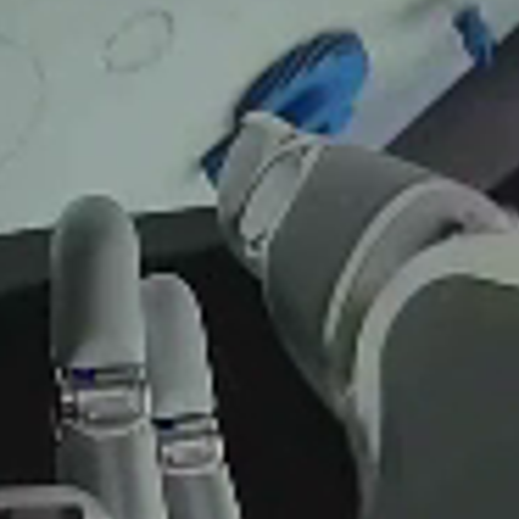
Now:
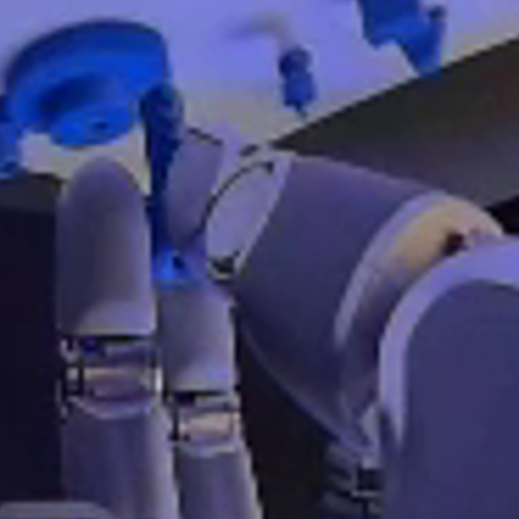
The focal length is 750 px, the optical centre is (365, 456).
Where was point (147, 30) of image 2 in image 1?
[347, 33]
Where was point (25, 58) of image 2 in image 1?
[252, 93]
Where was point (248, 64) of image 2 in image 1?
[428, 33]
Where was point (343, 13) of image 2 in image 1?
out of view
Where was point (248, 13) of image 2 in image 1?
out of view
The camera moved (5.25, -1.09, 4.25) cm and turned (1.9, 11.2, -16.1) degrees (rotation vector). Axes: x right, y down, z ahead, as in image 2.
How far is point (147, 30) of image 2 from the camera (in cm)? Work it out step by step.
In image 1: (347, 33)
Lens distortion: too large to triangulate
Estimated depth ≈ 24.0 cm
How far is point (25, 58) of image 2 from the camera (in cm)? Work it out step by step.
In image 1: (252, 93)
Lens distortion: too large to triangulate
Estimated depth ≈ 22.7 cm
